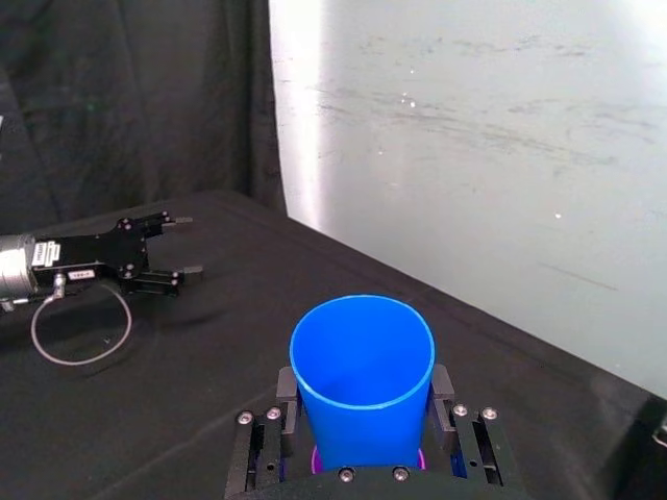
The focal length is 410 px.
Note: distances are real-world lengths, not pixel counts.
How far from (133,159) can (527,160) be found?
2.328 feet

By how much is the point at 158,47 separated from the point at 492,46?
57.9 cm

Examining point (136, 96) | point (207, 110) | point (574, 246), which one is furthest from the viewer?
point (207, 110)

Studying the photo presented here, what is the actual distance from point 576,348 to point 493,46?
1.692 ft

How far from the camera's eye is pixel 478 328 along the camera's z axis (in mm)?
463

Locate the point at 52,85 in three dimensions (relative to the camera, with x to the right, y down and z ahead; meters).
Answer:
(-0.463, -0.278, 0.661)

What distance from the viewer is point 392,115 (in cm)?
84.2

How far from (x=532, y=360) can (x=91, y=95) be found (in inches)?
30.89

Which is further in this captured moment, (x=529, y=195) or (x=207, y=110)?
(x=207, y=110)

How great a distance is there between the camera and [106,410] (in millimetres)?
365

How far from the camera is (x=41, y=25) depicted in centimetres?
62.7

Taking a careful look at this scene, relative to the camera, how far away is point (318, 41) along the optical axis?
93.8cm

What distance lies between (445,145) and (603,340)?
42.4cm

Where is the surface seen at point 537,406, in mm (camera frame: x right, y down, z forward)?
(178, 134, 364)

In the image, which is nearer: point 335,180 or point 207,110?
point 207,110

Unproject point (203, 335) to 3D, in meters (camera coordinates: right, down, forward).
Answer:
(-0.149, 0.089, 0.458)

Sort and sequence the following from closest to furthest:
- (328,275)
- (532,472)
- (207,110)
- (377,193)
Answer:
(532,472) → (328,275) → (207,110) → (377,193)

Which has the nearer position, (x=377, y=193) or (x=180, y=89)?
(x=180, y=89)

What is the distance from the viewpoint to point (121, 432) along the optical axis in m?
0.344

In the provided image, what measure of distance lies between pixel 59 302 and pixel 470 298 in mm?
700

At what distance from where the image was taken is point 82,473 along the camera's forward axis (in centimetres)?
31.2

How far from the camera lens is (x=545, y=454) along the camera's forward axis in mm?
322

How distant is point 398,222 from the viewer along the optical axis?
922mm
